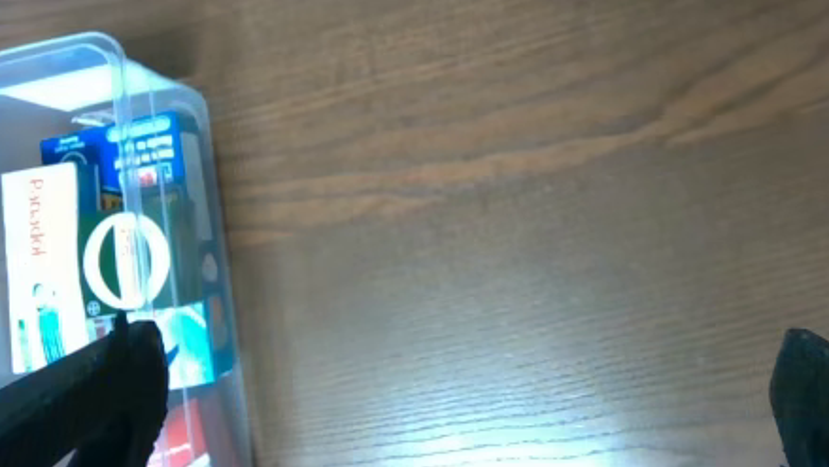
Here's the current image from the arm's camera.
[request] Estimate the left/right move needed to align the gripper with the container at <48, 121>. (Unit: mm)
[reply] left by 285
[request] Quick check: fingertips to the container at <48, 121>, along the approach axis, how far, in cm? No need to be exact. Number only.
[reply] 31
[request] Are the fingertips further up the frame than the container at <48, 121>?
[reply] no
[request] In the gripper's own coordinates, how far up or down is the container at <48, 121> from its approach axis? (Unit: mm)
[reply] down by 81
